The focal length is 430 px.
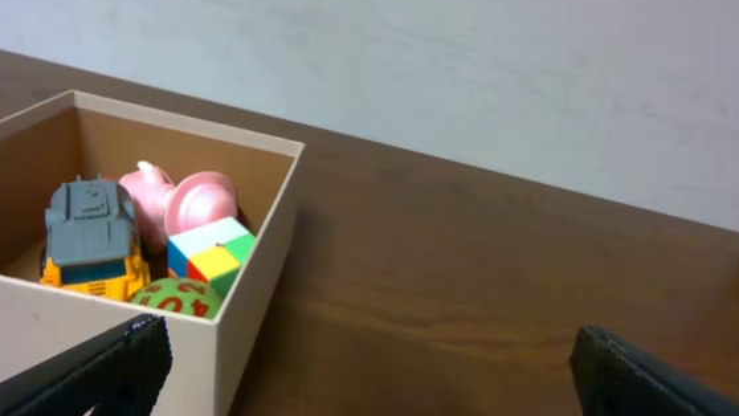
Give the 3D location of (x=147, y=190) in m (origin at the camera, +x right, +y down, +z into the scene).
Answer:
(-0.162, -0.013, 0.311)

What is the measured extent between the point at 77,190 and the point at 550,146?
520 millimetres

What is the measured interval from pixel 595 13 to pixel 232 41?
43.3cm

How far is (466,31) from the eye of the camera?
49.8 cm

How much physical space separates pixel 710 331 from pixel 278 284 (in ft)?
1.32

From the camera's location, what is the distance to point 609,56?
0.49 metres

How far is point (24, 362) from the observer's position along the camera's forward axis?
0.19 meters

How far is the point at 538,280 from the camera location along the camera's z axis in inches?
16.46

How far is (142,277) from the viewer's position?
26.0 centimetres

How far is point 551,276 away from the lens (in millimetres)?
429

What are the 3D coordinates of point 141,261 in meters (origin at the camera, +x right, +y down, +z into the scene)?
(-0.140, 0.033, 0.263)

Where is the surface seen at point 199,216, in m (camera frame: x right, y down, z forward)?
(-0.116, 0.006, 0.293)

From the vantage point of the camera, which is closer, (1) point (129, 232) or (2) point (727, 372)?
(1) point (129, 232)

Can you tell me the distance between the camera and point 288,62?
0.55m

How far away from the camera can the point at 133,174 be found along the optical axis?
12.67 inches

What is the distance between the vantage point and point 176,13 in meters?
0.53

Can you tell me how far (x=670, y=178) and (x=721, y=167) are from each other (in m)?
0.06

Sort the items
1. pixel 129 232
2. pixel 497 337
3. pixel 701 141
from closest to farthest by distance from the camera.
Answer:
pixel 129 232 < pixel 497 337 < pixel 701 141

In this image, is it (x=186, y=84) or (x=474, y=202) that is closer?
(x=474, y=202)

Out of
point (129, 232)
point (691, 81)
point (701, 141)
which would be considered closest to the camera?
point (129, 232)

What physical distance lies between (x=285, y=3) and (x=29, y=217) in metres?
0.36

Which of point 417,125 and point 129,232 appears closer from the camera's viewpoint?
point 129,232

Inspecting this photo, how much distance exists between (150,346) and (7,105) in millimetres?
558
